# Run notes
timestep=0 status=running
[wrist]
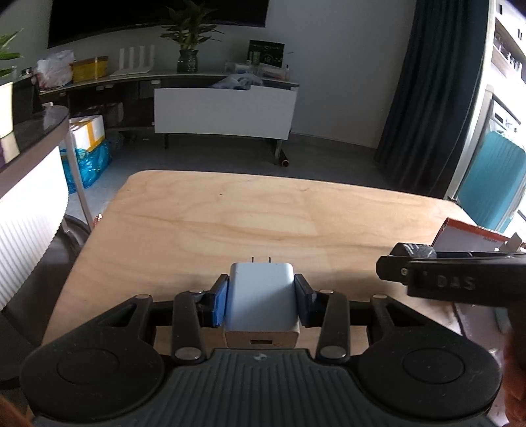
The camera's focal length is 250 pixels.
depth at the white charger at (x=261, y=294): 5.1in
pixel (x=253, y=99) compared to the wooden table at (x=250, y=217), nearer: the wooden table at (x=250, y=217)
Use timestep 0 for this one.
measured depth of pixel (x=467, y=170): 46.0in
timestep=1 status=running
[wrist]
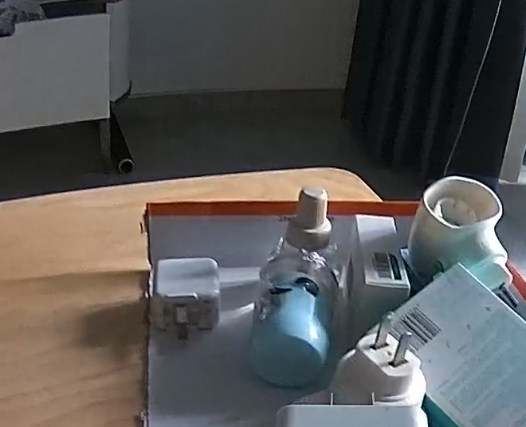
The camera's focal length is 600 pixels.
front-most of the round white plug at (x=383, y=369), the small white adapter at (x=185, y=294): the round white plug
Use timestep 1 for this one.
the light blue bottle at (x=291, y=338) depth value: 11.7in
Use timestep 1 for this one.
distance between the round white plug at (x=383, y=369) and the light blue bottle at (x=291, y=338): 2.7in
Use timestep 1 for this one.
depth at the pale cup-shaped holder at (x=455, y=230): 12.6in
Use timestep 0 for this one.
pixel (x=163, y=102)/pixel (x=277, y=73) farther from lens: pixel (x=277, y=73)
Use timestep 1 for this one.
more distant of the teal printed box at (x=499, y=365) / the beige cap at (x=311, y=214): the beige cap
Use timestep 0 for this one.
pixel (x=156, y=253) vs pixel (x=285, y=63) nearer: pixel (x=156, y=253)
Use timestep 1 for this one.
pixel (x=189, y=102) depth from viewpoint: 70.2in
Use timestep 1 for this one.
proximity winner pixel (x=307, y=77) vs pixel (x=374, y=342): pixel (x=374, y=342)
